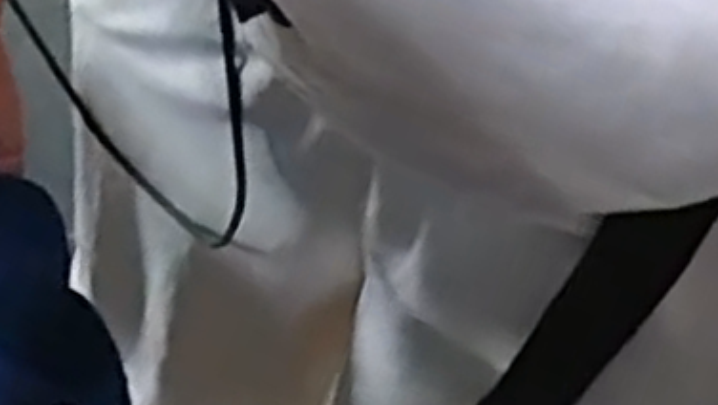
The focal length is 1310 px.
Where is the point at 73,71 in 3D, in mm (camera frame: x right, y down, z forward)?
(-171, -78, 768)

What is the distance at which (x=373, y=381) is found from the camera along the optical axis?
76.4 centimetres

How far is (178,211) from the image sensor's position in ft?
2.530

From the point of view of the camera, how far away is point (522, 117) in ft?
1.159

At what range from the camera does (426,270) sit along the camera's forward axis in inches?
22.70

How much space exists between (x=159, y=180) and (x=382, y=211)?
0.234 m

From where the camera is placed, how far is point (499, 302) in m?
0.564

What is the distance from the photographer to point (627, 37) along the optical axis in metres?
0.268

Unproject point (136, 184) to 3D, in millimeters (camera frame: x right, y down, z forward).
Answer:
(-138, -11, 801)

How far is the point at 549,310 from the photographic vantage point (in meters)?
0.545

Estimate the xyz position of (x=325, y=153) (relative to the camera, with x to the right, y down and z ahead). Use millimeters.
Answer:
(-15, -22, 584)

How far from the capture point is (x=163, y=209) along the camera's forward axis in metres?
0.794

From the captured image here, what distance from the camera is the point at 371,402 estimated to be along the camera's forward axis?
2.576 ft

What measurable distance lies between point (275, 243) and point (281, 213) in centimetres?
3.6

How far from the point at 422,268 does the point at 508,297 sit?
0.138ft

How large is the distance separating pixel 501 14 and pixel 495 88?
0.154ft
